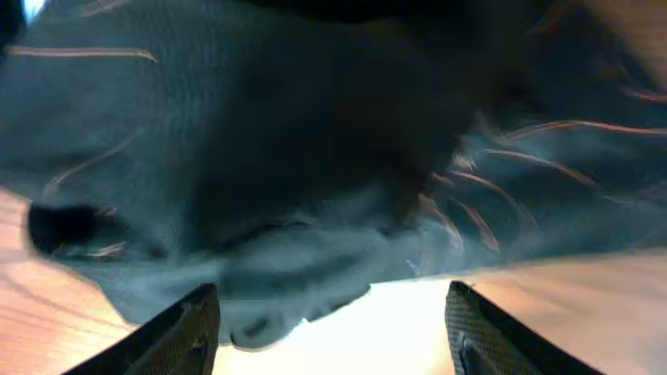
Please tell me whether the surface at (480, 325) or the surface at (448, 131) is farther from the camera.
1. the surface at (480, 325) 2. the surface at (448, 131)
2
What's the depth of the surface at (626, 265) in this frame?
1. 0.032 m 2. 0.015 m 3. 0.070 m 4. 0.152 m
4
What's the distance from my viewpoint to the surface at (511, 232)?
1. 0.153 m 2. 0.649 m 3. 0.248 m 4. 0.401 m
1
If I drew a straight line from the surface at (653, 142) to the surface at (511, 232), how long would it be?
1. 0.132 m 2. 0.062 m
2
The surface at (653, 142) — depth?
1. 0.265 m 2. 0.128 m
2
How far off is the surface at (450, 118) from whoever took this picture?
1. 0.439 m 2. 0.202 m 3. 0.298 m 4. 0.138 m
4
